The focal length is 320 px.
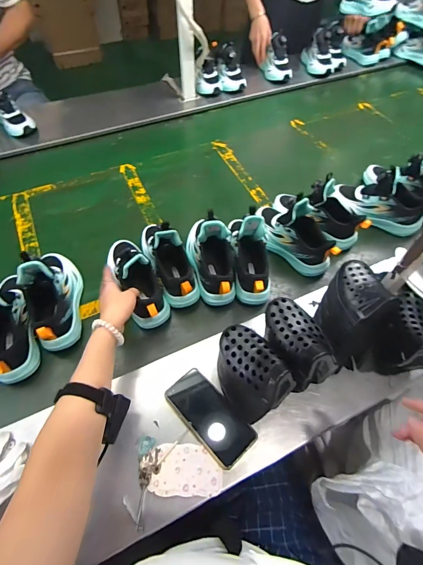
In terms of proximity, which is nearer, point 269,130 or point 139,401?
point 139,401

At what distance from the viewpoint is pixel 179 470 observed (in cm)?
49.0

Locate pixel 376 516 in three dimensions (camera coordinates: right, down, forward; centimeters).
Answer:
(27.3, 38.7, 52.4)

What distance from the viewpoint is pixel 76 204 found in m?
0.848

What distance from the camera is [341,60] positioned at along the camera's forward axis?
4.000 feet

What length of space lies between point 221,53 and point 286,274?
850mm

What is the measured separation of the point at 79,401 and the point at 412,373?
1.920ft

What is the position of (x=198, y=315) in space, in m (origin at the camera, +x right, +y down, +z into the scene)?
(-0.029, 0.071, 0.676)

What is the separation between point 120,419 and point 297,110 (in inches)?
50.72

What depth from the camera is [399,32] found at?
1273 mm

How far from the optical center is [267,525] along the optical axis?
1.763 feet

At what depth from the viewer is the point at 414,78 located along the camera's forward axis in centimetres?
136.2

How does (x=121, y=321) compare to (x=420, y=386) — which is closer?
(x=121, y=321)

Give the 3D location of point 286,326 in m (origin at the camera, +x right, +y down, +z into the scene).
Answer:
(0.112, 0.066, 0.474)

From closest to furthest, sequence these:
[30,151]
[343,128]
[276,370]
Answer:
[276,370] → [30,151] → [343,128]

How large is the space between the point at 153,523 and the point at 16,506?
0.214 metres

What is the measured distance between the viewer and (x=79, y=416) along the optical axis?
40.7cm

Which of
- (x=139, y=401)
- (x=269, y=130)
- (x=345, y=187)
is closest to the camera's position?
(x=139, y=401)

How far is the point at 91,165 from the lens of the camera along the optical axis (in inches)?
41.08

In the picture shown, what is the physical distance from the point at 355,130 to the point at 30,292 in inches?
45.98

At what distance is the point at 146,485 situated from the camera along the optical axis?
477 millimetres

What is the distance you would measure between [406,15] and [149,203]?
1310 mm

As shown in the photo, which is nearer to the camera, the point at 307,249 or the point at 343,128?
the point at 307,249
